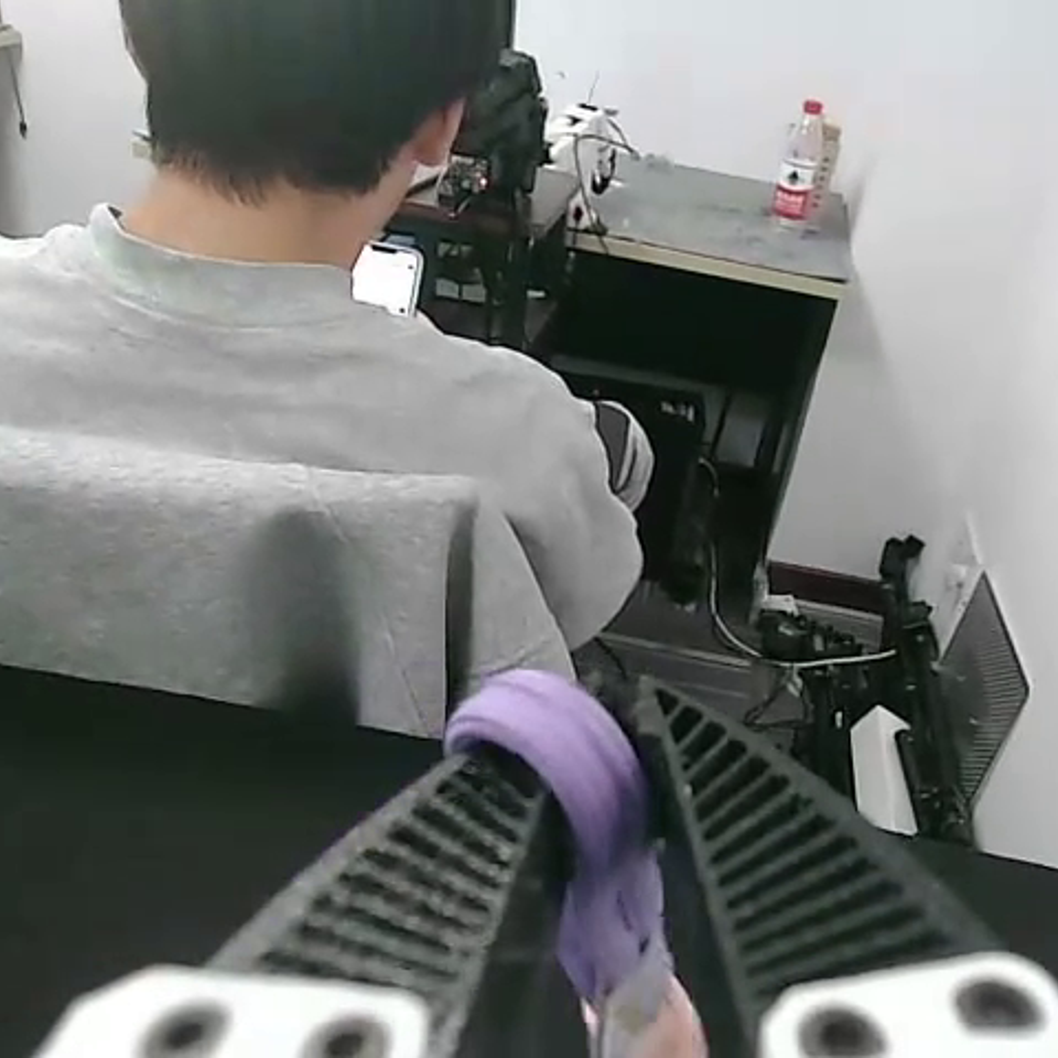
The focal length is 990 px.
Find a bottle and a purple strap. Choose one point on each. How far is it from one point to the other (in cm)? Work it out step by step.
Bottle: pixel (807, 144), depth ≈ 167.0 cm
Purple strap: pixel (607, 814), depth ≈ 11.5 cm
Offset in the image plane ≈ 69.7 cm
Depth offset = 167.0 - 11.5 = 155.5 cm
Straight-line distance = sqrt(offset in the image plane^2 + depth offset^2) = sqrt(69.7^2 + 155.5^2) = 170.4 cm
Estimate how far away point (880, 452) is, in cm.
186.7
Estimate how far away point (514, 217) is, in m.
1.140
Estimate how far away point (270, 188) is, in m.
0.534
